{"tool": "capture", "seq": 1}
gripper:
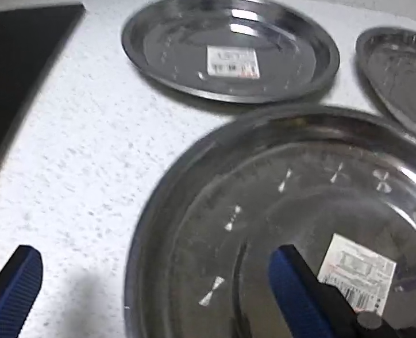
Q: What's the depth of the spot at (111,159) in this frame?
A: 7.5 inches
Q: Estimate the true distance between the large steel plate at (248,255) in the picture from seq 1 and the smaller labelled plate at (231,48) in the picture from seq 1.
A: 7.0 inches
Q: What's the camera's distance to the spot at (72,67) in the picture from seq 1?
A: 9.7 inches
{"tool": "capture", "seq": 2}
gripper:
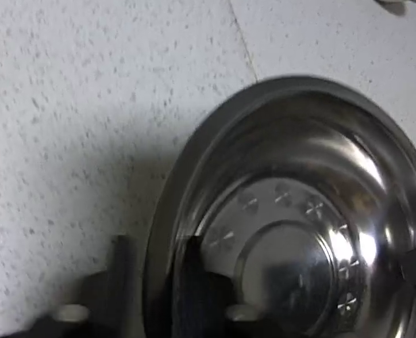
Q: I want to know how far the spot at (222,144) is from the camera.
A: 5.1 inches
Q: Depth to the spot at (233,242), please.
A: 6.2 inches
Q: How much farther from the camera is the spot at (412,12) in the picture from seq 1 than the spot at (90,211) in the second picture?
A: 8.8 inches
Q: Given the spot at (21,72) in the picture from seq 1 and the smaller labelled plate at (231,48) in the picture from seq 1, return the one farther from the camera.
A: the smaller labelled plate at (231,48) in the picture from seq 1
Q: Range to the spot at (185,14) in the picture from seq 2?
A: 7.9 inches
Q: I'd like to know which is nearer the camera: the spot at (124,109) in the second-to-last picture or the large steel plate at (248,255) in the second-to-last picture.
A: the large steel plate at (248,255) in the second-to-last picture
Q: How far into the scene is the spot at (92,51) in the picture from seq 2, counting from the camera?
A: 6.6 inches
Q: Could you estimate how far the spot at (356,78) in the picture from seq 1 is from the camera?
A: 10.4 inches
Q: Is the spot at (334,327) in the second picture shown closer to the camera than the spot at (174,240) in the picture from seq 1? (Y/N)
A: N
